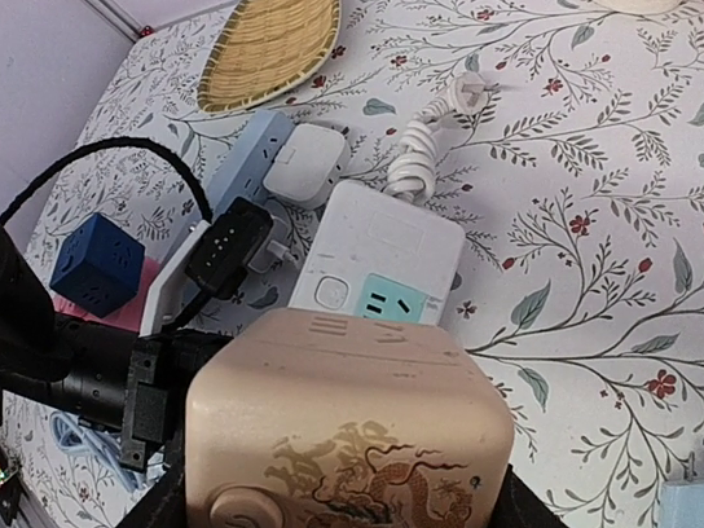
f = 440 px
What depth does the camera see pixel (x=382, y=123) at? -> 34.0 centimeters
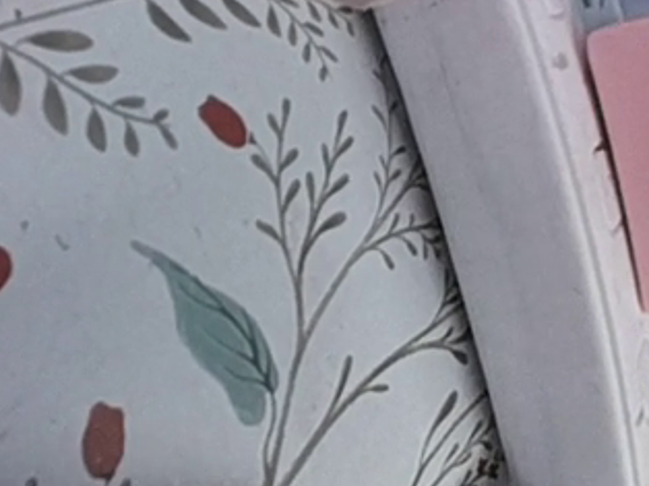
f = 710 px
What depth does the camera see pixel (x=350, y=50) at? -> 12.8 centimeters
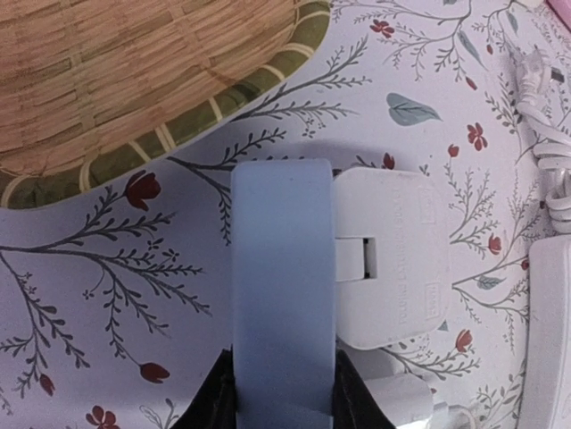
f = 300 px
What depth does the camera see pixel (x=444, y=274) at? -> 11.0 centimeters
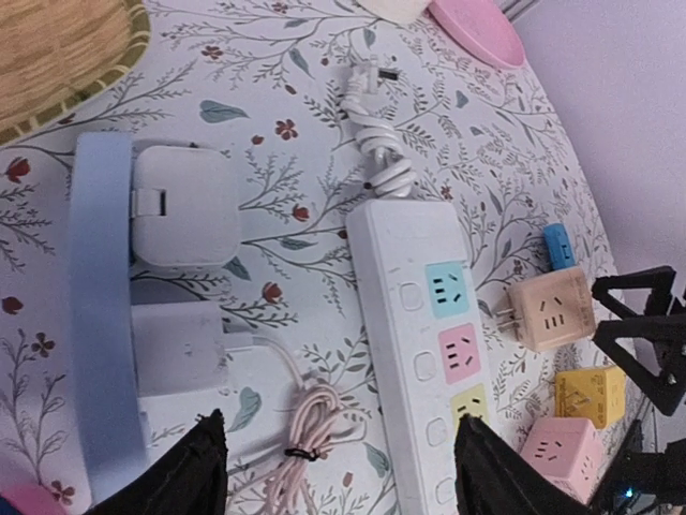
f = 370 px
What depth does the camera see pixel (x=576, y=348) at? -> 34.8 centimeters
